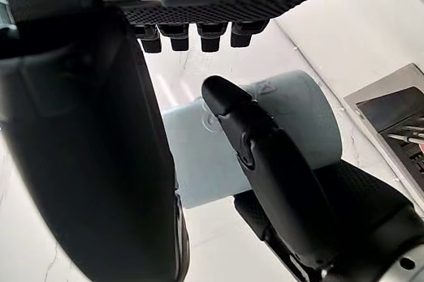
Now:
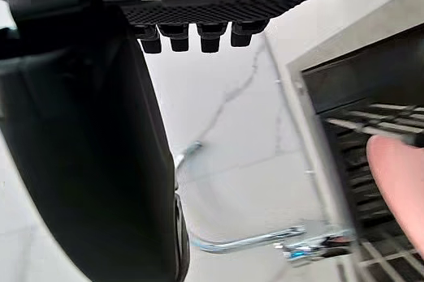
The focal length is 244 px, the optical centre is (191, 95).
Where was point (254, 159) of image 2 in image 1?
hidden
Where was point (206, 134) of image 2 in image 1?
hidden
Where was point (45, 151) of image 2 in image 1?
on the gripper
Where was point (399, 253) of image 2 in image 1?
out of view
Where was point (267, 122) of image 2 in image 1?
[345, 145]
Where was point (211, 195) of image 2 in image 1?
hidden
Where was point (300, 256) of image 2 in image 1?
hidden
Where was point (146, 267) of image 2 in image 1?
on the gripper
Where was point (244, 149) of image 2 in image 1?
hidden
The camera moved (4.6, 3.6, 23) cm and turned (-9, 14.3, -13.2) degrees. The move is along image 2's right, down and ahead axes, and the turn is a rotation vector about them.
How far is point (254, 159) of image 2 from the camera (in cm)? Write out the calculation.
Match in image 1: hidden, so can't triangulate
Depth ≈ 53.5 cm
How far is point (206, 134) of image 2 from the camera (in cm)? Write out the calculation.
Match in image 1: hidden, so can't triangulate
Depth ≈ 55.2 cm
